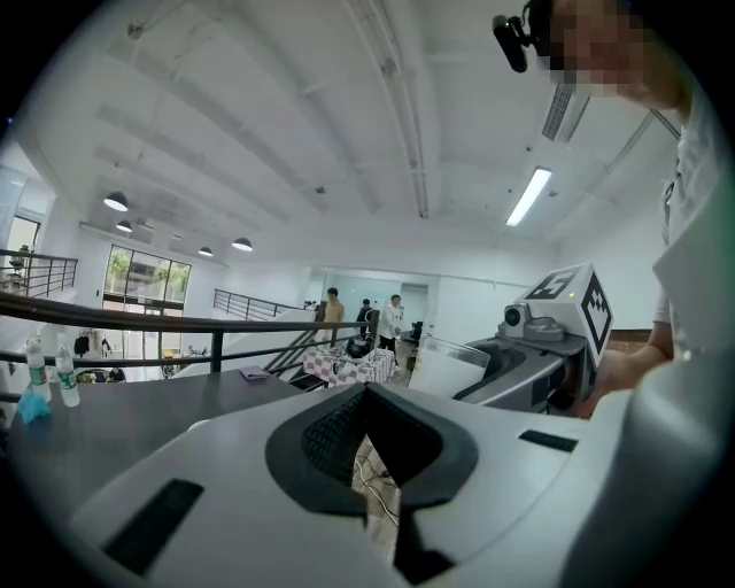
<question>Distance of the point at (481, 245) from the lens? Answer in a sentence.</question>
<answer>It's 3.16 m away.</answer>
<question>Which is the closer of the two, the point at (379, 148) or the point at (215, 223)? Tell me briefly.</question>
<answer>Looks like the point at (379, 148).</answer>
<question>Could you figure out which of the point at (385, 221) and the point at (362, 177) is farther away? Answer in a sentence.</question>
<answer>It's the point at (385, 221).</answer>
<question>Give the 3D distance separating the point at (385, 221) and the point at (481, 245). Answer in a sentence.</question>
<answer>They're about 2.23 m apart.</answer>
